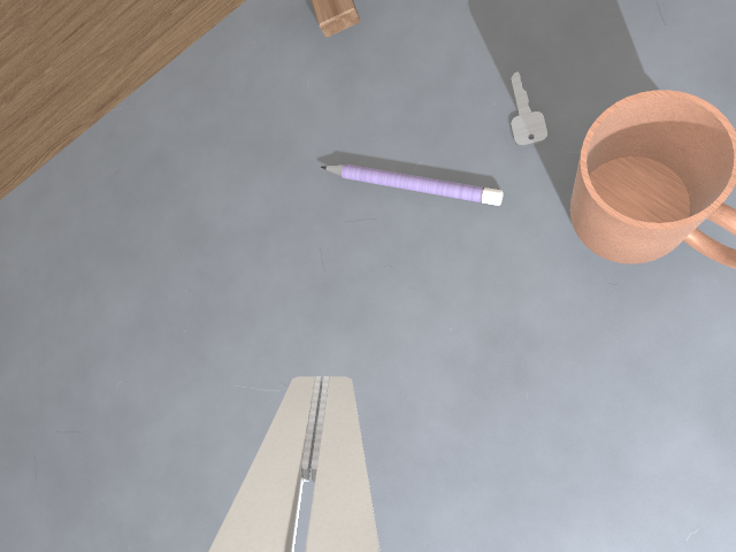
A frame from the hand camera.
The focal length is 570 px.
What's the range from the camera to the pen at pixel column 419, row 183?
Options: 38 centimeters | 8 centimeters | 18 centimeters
38 centimeters
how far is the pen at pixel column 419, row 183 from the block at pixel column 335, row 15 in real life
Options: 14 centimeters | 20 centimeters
14 centimeters
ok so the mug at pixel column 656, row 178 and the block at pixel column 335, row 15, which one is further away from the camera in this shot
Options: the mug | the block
the block
